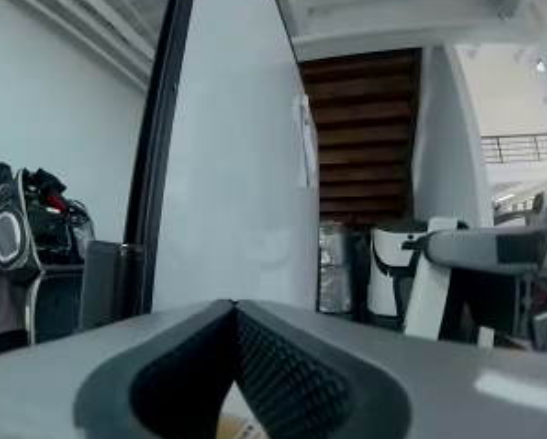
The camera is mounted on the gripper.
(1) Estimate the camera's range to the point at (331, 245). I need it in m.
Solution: 2.726 m
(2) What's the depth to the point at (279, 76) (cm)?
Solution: 55.7 cm
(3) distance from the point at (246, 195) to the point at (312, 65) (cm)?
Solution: 234.4 cm
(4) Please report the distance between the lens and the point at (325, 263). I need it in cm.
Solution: 272.4 cm
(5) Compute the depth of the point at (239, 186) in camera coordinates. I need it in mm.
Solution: 324 mm
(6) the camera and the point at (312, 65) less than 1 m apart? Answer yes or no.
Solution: no
